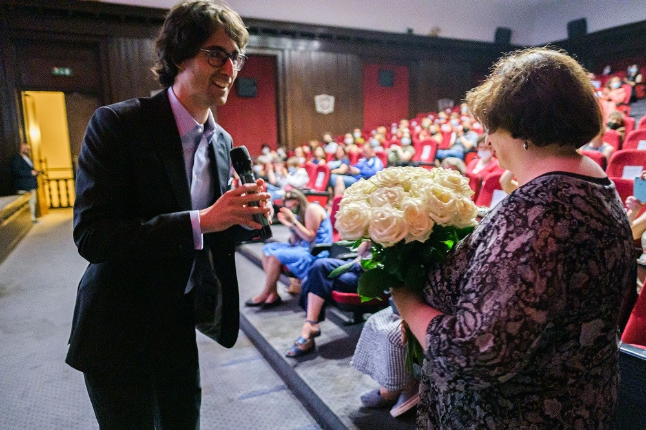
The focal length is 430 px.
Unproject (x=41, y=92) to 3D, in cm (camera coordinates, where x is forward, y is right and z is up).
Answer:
(902, -586, 256)

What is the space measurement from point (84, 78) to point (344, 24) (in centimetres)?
625

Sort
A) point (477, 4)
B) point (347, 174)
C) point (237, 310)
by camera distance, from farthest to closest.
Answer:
1. point (477, 4)
2. point (347, 174)
3. point (237, 310)

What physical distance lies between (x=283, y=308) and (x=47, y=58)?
25.9 feet

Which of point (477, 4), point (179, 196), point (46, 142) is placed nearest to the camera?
point (179, 196)

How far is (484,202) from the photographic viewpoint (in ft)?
11.3

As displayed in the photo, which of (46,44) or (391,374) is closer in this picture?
(391,374)

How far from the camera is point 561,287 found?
0.70m

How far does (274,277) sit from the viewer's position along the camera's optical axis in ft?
11.1

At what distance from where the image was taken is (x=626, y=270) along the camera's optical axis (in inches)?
30.4

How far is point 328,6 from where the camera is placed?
10.8 m

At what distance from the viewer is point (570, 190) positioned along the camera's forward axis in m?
0.72

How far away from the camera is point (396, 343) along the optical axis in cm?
194

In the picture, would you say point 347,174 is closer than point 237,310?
No

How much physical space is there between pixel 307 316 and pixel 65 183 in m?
8.83

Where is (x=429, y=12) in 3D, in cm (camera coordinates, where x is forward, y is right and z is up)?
(1218, 298, 568)

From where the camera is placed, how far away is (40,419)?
210 centimetres

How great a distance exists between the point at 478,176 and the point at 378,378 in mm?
2587

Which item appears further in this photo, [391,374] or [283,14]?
[283,14]

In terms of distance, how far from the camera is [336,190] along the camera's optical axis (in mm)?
5867

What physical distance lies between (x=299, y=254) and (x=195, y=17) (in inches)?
91.9

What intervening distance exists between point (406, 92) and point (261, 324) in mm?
10567

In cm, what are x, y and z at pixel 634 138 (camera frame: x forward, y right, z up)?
(452, 324, 80)
